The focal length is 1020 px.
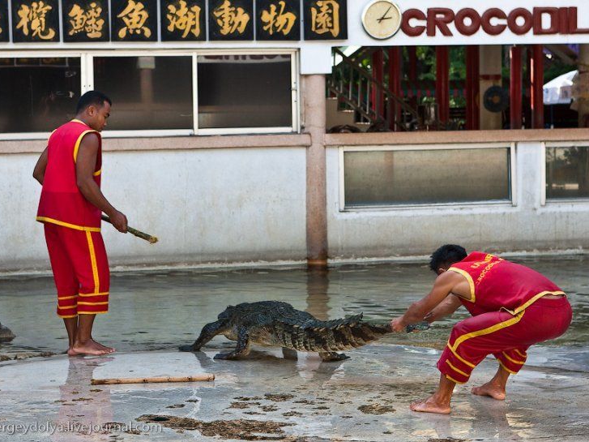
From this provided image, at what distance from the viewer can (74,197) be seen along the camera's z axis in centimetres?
683

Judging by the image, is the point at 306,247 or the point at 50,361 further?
the point at 306,247

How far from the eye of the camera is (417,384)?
598 cm

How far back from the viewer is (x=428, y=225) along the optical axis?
12.4 m

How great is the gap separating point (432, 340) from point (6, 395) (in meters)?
3.30

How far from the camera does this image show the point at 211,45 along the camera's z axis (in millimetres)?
11777

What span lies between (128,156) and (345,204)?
8.73ft

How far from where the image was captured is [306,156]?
39.8 feet

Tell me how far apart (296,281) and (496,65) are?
10616 millimetres

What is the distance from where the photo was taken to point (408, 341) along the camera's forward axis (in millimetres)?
7640

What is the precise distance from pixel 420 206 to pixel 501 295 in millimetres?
7314

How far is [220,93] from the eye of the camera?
12072 millimetres

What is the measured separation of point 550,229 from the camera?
12.7m

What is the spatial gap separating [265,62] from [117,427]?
7.70m

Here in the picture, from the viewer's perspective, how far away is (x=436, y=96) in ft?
73.0

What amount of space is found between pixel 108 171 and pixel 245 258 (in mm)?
1881

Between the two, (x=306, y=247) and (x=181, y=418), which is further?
(x=306, y=247)

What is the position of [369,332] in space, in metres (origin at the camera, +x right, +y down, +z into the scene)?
(0.43, 0.64, 5.83)

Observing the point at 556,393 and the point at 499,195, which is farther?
the point at 499,195

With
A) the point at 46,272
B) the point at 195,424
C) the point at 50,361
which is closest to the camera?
the point at 195,424

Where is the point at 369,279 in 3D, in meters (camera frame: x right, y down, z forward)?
(0.80, 0.62, 10.93)

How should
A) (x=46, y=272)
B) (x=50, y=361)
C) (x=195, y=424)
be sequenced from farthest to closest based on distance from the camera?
1. (x=46, y=272)
2. (x=50, y=361)
3. (x=195, y=424)

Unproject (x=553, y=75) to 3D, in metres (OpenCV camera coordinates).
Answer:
(7.82, -4.40, 30.76)
